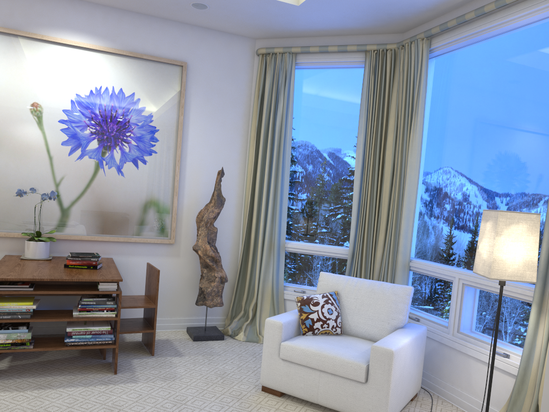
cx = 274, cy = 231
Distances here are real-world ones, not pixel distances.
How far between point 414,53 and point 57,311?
117 inches

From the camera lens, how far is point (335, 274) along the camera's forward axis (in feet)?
10.4

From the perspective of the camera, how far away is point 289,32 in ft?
12.5

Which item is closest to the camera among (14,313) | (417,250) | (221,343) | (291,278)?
(14,313)

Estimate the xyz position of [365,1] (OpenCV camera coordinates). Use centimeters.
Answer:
(60, -150, 311)

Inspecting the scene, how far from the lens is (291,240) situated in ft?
13.3

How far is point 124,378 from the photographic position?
2904 millimetres

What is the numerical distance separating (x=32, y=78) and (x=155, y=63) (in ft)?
2.92

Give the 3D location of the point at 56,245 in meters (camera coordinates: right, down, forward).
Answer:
(-1.65, 0.11, 3.58)

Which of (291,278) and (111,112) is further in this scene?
(291,278)

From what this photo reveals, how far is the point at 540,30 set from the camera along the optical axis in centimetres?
261

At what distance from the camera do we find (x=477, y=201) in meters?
2.95

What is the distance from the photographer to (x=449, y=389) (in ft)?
9.77

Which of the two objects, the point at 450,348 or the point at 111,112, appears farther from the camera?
the point at 111,112

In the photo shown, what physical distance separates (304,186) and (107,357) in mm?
2015

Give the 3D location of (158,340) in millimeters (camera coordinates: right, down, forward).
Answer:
(-899, 846, 3692)

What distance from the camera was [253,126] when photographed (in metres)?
4.02

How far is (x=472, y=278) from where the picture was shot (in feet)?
9.40

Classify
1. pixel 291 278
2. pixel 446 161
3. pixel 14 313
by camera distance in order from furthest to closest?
pixel 291 278 → pixel 446 161 → pixel 14 313

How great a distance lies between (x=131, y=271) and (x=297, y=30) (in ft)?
7.62

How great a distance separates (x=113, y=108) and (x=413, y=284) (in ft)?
8.50

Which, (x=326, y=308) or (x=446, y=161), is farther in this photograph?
(x=446, y=161)

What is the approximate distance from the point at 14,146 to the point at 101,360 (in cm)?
165
